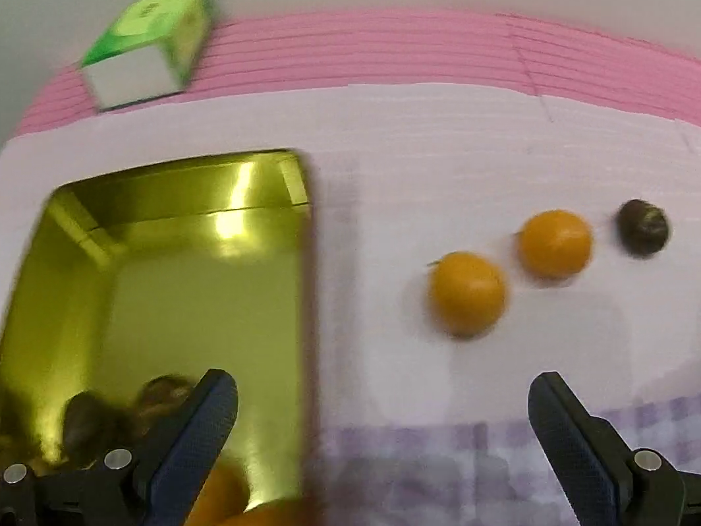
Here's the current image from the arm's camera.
Identify which is larger in the physical world, the tissue box located at [147, 52] or the dark fruit located at [644, 228]. the tissue box
Is the tissue box located at [147, 52] sitting left or right of the smooth round orange located at [469, 293] in the photo? left
Which is true of the smooth round orange located at [469, 293] compared with the tissue box located at [147, 52]: it is farther from the camera, or it is closer to the camera? closer
In the wrist camera image, does the smooth round orange located at [469, 293] need to be moved right or left to be at the dark fruit located at [644, 228]? right
Toward the gold tin located at [176, 266]: must the dark fruit located at [644, 228] shift left or right in the frame? left
Is the gold tin located at [176, 266] located up or down from the tissue box located at [147, 52], as seen in the picture? down
To place the dark fruit located at [644, 228] at the tissue box located at [147, 52], would a person move it down or up in the picture? up
